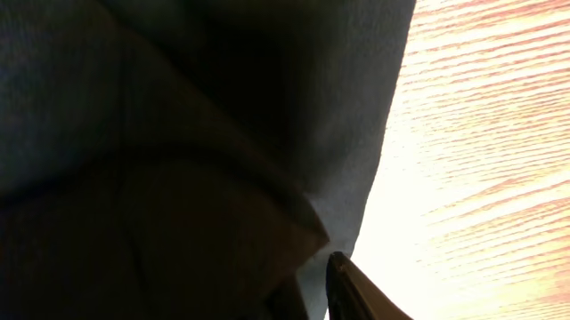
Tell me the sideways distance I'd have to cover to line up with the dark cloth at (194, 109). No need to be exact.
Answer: 4 centimetres to the left
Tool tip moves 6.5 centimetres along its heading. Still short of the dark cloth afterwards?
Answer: no
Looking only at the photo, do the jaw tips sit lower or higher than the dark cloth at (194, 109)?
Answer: lower
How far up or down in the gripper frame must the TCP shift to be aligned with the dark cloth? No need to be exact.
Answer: 4 centimetres up
